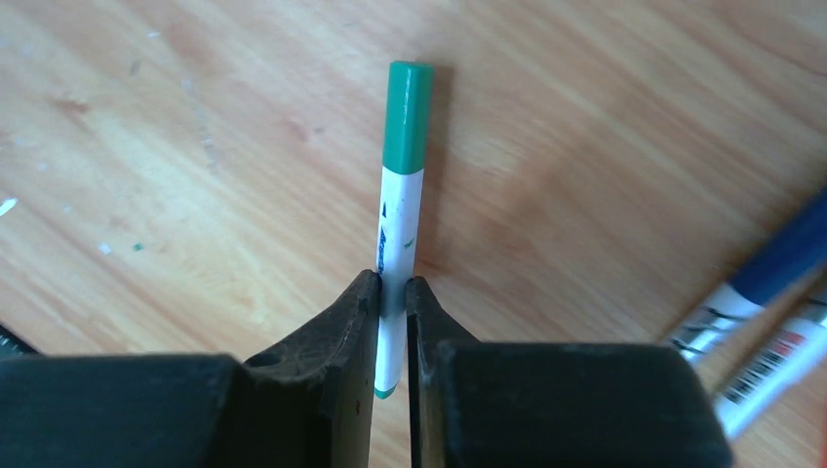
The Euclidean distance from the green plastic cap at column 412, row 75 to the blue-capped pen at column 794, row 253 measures eleven centimetres.
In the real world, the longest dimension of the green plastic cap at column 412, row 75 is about three centimetres.
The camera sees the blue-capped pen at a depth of eleven centimetres.
